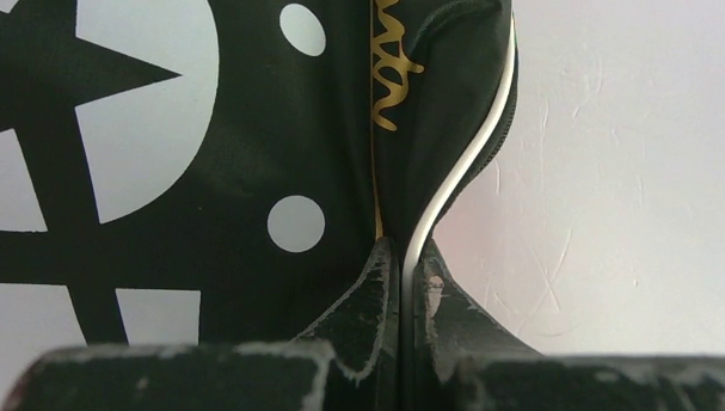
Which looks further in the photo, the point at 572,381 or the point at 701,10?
the point at 701,10

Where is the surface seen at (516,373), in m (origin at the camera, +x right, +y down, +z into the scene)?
(0.010, 0.011, 0.032)

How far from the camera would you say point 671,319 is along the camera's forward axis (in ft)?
2.41

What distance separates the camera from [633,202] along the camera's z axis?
735 mm

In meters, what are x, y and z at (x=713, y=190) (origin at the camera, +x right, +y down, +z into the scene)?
(0.506, -0.021, 0.691)

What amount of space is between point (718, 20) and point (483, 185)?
1.350 feet

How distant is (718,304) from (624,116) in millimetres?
307

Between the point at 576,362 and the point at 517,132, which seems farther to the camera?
the point at 517,132

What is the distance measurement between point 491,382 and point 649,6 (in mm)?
835

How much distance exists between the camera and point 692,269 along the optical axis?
28.15 inches

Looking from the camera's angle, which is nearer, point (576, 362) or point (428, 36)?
point (576, 362)

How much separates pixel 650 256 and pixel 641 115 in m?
0.21

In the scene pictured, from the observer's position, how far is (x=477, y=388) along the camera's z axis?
34 mm

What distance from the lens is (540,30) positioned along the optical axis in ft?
2.48

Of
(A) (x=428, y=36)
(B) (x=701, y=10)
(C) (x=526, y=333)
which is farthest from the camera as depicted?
(C) (x=526, y=333)

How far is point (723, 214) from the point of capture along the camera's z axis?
69.0 centimetres

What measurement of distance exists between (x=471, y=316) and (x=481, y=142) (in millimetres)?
51

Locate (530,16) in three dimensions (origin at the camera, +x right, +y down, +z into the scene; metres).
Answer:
(0.260, -0.292, 0.760)

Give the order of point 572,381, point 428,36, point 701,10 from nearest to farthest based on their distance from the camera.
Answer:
1. point 572,381
2. point 428,36
3. point 701,10

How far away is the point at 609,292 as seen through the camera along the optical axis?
2.506ft

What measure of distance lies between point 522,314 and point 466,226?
0.552 feet

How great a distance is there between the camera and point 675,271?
2.375ft

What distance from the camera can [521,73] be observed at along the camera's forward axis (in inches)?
30.54
